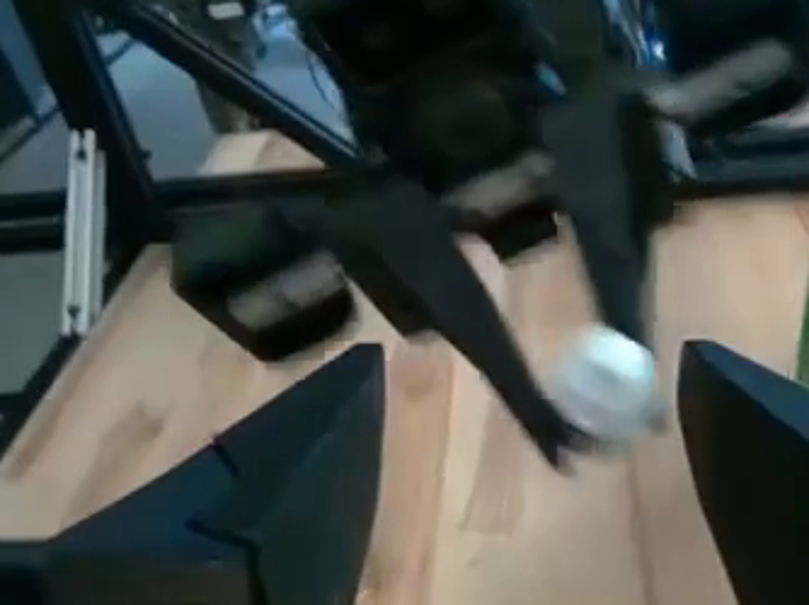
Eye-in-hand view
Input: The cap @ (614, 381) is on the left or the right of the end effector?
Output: right
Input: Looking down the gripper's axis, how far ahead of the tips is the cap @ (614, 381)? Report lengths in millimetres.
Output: 39
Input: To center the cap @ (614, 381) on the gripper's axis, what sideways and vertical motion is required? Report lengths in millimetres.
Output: right 16; down 22
